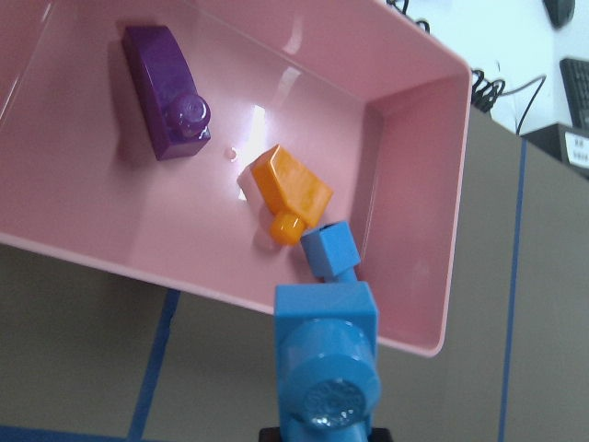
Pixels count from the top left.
To grab the purple block @ column 177, row 114 from the side while staying clear of the orange block @ column 297, row 197, approach from its left or right side, camera's view?
left
After rotating the image a quarter turn to the right, would the orange block @ column 297, row 197 sit below or above the purple block @ column 177, row 114?
below
Cropping slivers off the image's upper edge, which object is lost sooner, the purple block @ column 177, row 114 or the orange block @ column 297, row 197?
the purple block
